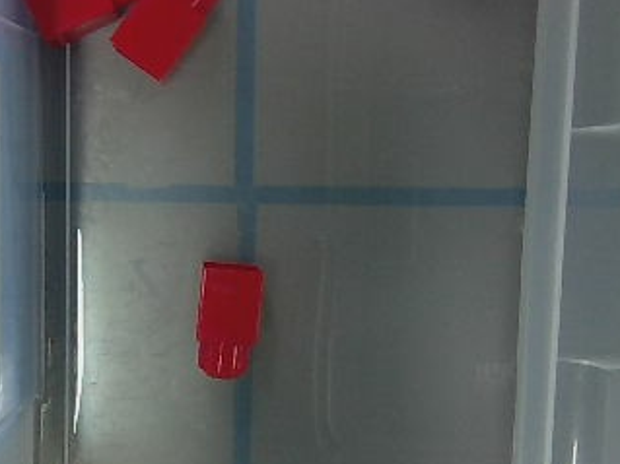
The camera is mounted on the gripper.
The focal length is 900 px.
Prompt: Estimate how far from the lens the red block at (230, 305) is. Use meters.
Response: 0.443 meters

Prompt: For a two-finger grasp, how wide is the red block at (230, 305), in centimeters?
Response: 3.0 centimeters

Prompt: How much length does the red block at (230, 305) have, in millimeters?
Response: 57 millimeters

